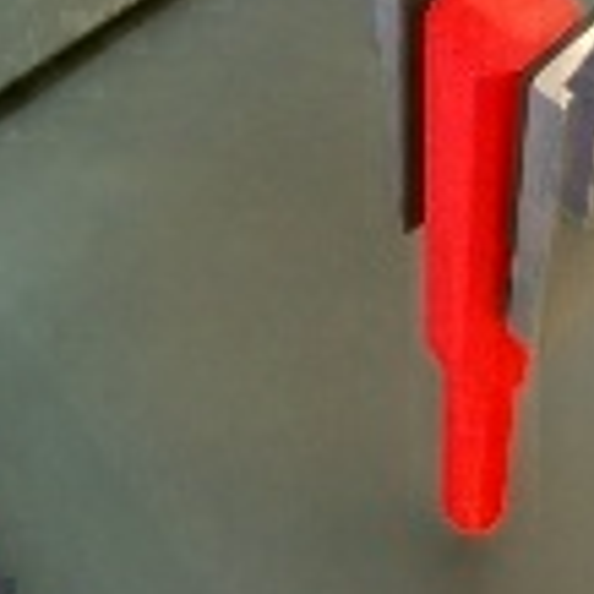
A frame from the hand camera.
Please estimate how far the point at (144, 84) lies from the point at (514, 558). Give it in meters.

The distance is about 0.189 m.

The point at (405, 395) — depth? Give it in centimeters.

22.7 cm, roughly.

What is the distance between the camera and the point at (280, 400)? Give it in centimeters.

Roughly 23.3 cm.

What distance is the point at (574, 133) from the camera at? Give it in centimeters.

About 11.8 cm.

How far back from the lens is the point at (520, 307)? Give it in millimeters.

I'd estimate 142 mm.

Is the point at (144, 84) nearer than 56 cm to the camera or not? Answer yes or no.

Yes

